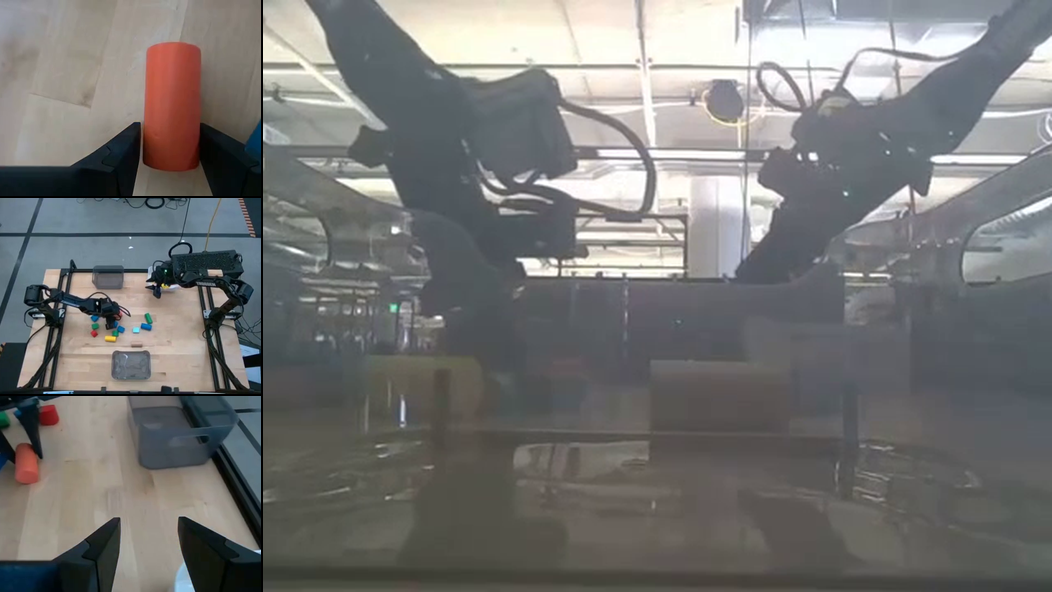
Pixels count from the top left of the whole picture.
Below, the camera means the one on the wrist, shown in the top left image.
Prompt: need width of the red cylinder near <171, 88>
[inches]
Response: Looks like 1.0 inches.

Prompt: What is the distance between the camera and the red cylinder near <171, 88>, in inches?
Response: It's about 3.2 inches away.

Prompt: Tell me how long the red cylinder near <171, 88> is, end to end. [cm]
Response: Around 5.8 centimetres, longest side.

